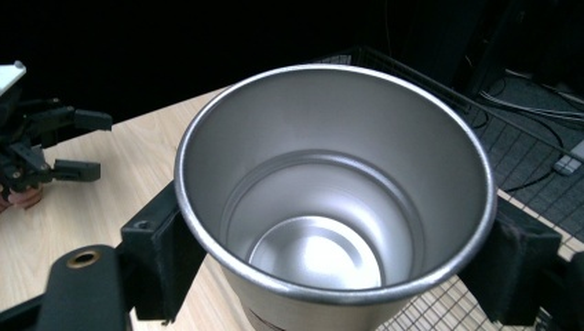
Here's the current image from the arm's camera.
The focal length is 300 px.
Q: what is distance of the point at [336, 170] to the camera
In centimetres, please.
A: 11.1
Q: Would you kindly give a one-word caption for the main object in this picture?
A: Cup
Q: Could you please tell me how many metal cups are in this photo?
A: There is one metal cup.
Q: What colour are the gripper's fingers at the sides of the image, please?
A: They are black.
